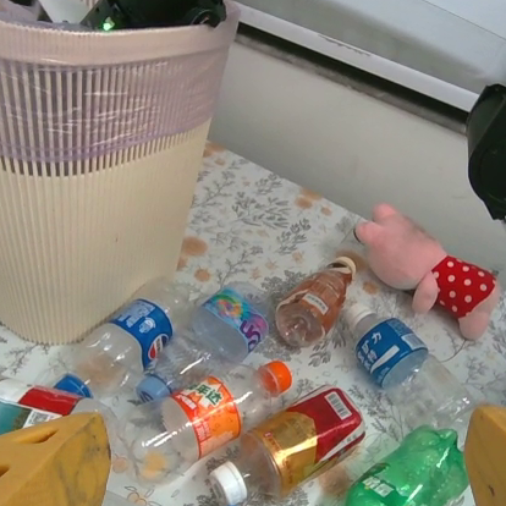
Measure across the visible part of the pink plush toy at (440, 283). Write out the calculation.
Physical size ≈ 19.9 cm
Edge pixels: (355, 227), (490, 316)
Size in the image = √((490 − 355)² + (316 − 227)²) = 162 px
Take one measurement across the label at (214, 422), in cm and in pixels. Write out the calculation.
Physical size ≈ 5.2 cm
Edge pixels: (197, 385), (224, 444)
Size in the image = √((224 − 197)² + (444 − 385)²) = 65 px
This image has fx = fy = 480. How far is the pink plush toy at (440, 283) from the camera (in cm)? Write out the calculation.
Distance = focal length × physical size / size in the image = 480 × 19.9 / 162 = 59.0 cm
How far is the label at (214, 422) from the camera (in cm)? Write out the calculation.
Distance = focal length × physical size / size in the image = 480 × 5.2 / 65 = 38.4 cm
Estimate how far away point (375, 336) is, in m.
0.49
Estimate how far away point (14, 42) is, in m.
0.27
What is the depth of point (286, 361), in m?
0.51
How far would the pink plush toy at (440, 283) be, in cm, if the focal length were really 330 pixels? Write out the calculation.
Distance = focal length × physical size / size in the image = 330 × 19.9 / 162 = 40.5 cm
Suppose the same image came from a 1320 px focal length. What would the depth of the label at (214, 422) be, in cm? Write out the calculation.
Distance = focal length × physical size / size in the image = 1320 × 5.2 / 65 = 105.6 cm
